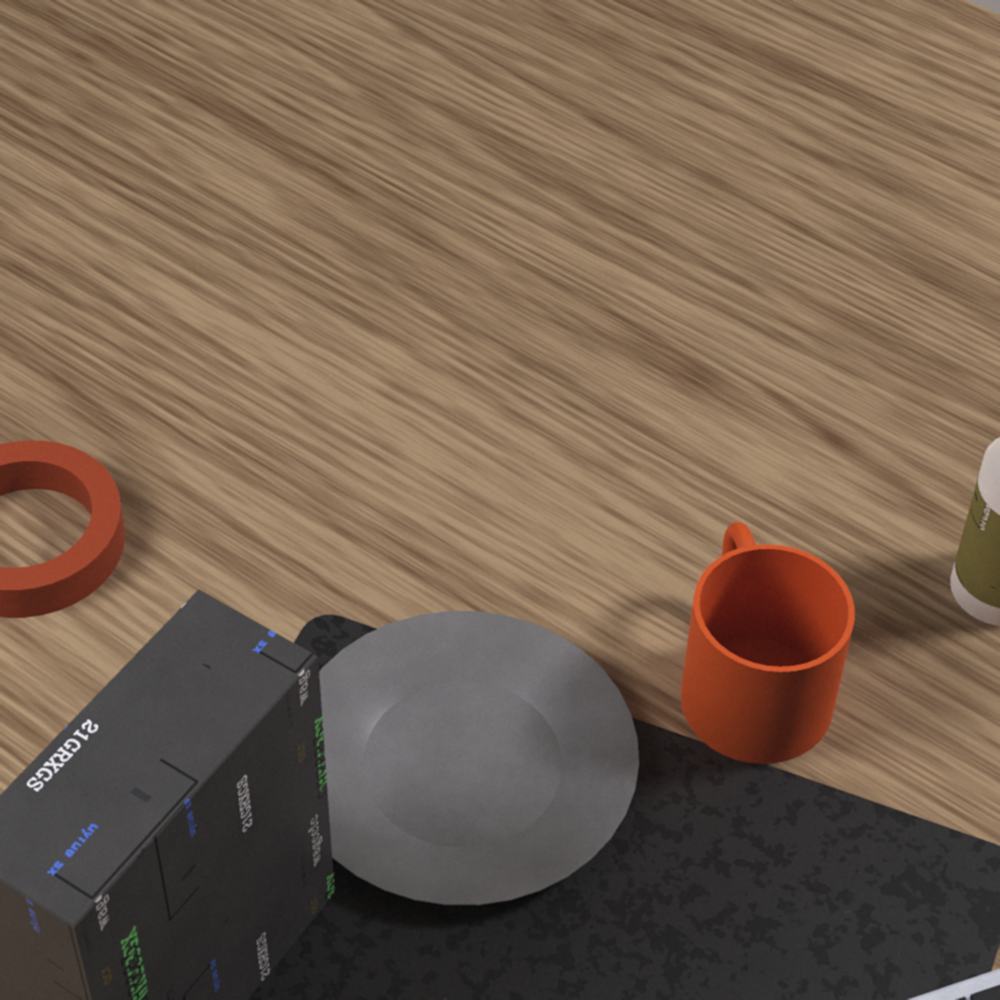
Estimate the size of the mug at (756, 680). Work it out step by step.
Real size ≈ 11.2 cm
Edge pixels: (739, 760), (787, 547)
Apparent size = sqrt((787 - 739)^2 + (760 - 547)^2) = 218 px
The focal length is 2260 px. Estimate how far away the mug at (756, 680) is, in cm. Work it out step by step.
Distance = focal length * real size / apparent size = 2260 * 11.2 / 218 = 116.1 cm
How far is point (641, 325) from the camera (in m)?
1.366
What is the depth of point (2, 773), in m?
1.149
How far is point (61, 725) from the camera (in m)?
1.168
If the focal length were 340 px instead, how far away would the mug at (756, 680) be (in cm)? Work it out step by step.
Distance = focal length * real size / apparent size = 340 * 11.2 / 218 = 17.5 cm
